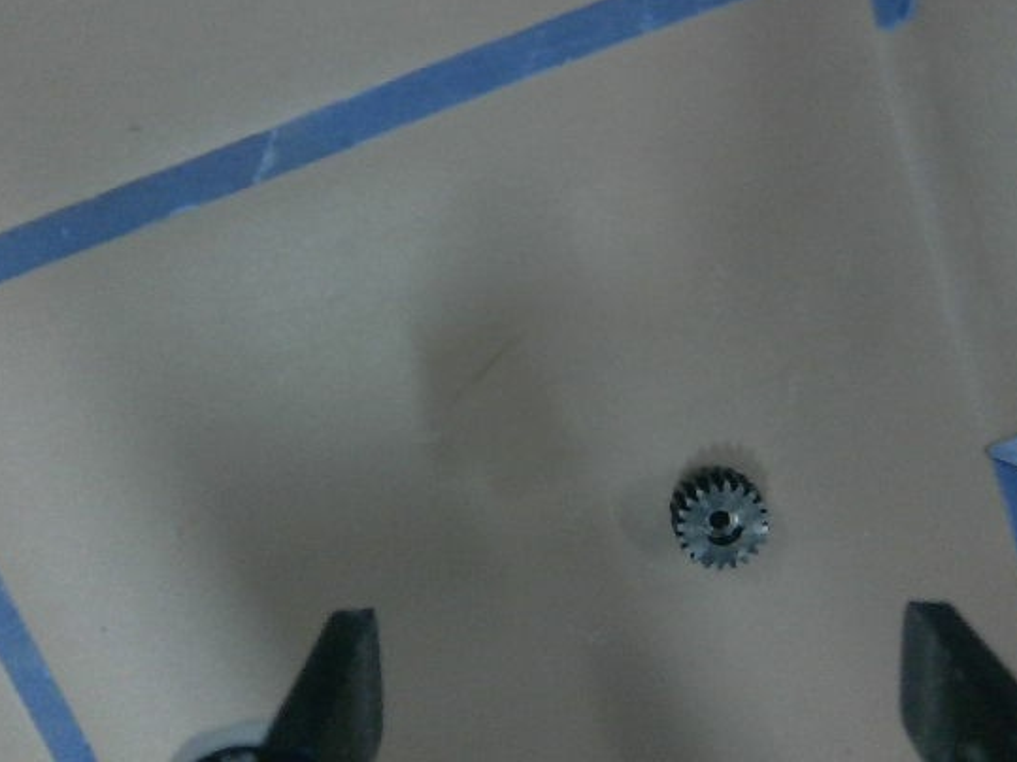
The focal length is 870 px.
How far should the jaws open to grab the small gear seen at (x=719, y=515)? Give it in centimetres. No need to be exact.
2 centimetres.
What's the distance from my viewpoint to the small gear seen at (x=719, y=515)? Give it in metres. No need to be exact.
0.21 metres.
